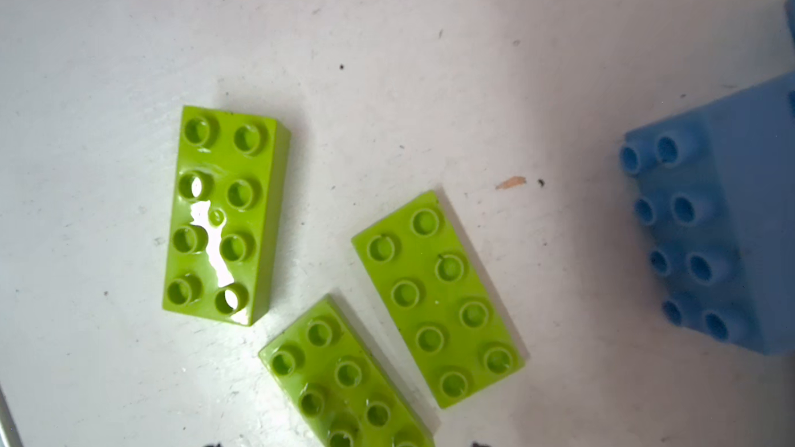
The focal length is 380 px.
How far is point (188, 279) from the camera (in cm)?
12.3
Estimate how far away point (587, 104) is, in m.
0.128
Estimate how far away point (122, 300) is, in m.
0.150
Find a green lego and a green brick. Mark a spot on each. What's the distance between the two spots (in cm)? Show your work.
Green lego: pixel (413, 255), depth: about 12.8 cm
Green brick: pixel (321, 364), depth: about 13.3 cm
Offset in the image plane: about 4.7 cm
Depth offset = 13.3 - 12.8 = 0.5 cm
Total distance = sqrt(offset in the image plane^2 + depth offset^2) = sqrt(4.7^2 + 0.5^2) = 4.7 cm
